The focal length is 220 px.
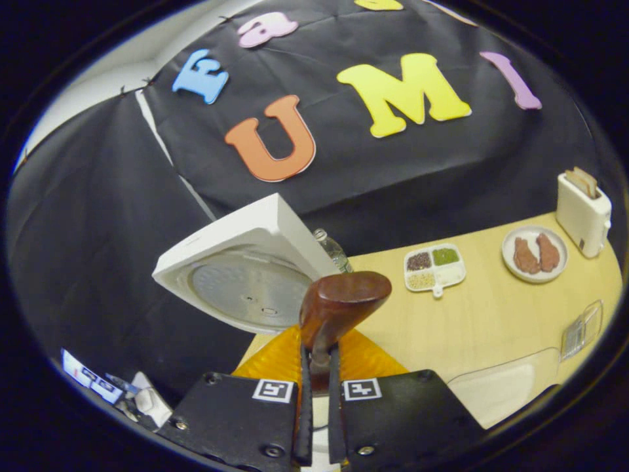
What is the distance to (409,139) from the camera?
52.6 cm

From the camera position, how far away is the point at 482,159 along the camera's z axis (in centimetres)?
45.7

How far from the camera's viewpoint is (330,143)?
600mm

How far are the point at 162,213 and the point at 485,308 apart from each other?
1094 mm

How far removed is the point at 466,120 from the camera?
16.34 inches

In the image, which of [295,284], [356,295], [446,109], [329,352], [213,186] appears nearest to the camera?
[356,295]

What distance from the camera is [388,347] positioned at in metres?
0.364

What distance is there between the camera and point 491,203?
520 millimetres

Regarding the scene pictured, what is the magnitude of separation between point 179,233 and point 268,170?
471 mm

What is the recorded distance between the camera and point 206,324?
37.92 inches

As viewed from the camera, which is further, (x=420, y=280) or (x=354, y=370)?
(x=420, y=280)

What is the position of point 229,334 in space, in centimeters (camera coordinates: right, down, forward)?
(-49.3, 64.2, 102.8)

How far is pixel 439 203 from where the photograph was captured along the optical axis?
59.5cm

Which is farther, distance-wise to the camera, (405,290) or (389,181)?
(389,181)

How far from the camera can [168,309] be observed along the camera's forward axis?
32.83 inches

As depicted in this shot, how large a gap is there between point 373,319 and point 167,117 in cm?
101.2

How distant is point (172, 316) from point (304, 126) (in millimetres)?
1141

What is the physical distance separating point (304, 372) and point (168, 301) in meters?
1.129

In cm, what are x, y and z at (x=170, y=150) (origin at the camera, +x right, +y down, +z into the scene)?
(-54.4, -36.9, 59.1)

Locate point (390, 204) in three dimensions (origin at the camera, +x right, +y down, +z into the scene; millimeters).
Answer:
(248, -118, 648)

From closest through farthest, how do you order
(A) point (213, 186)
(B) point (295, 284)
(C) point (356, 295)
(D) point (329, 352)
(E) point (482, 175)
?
(C) point (356, 295) → (D) point (329, 352) → (B) point (295, 284) → (E) point (482, 175) → (A) point (213, 186)

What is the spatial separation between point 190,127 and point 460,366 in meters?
1.054
